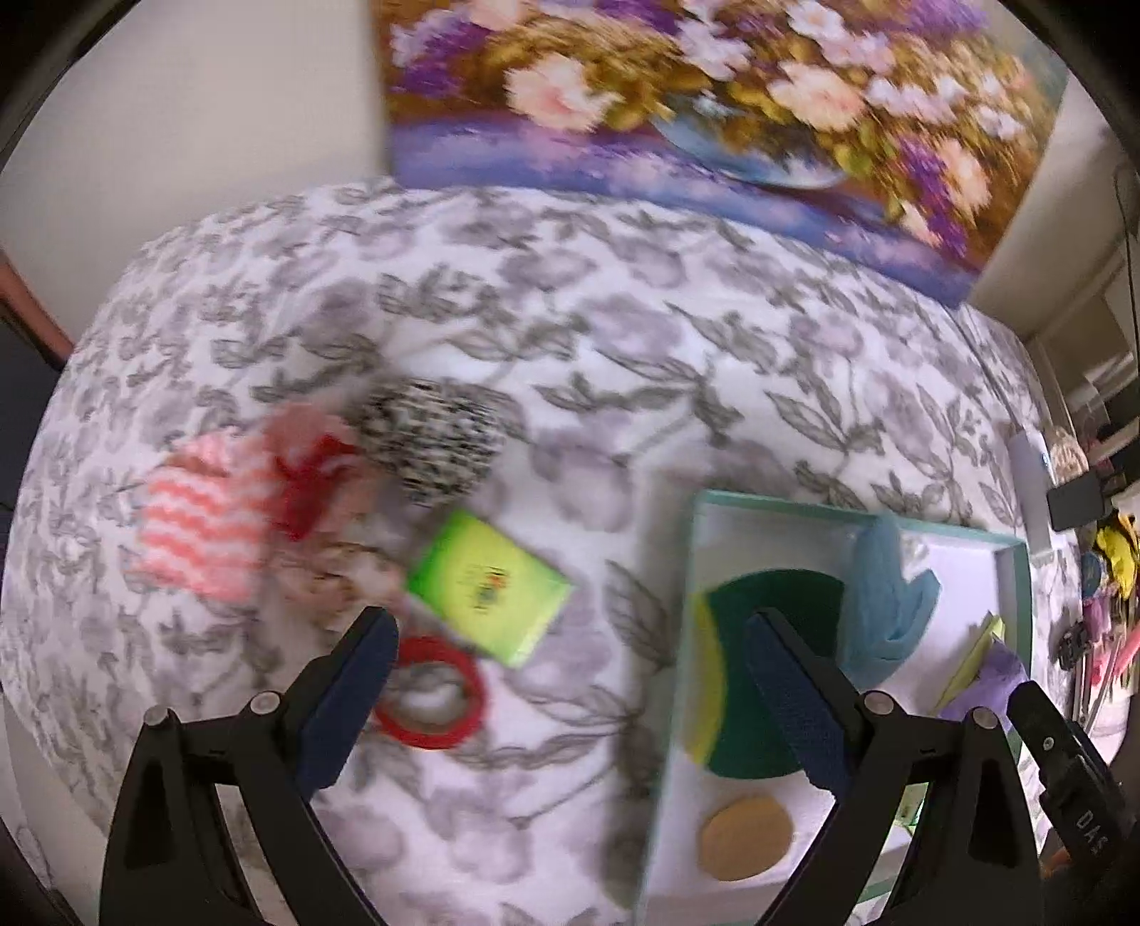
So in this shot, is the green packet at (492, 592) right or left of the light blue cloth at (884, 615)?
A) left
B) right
A
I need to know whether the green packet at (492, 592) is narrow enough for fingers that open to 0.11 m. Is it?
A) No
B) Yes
B
